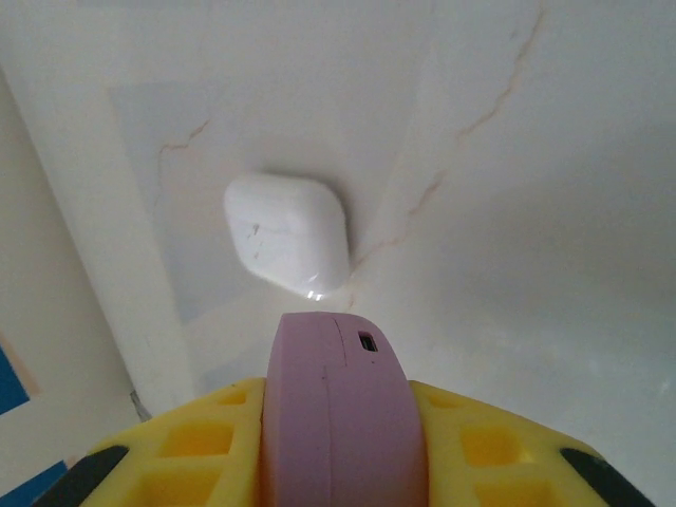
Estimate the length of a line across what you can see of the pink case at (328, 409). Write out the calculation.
True size ~ 2.6 cm
Edge pixels: (264, 409), (416, 409)
Apparent size = 416 - 264 = 152 px
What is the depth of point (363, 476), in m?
0.061
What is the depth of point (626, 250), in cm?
8.7
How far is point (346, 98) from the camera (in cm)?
12.8
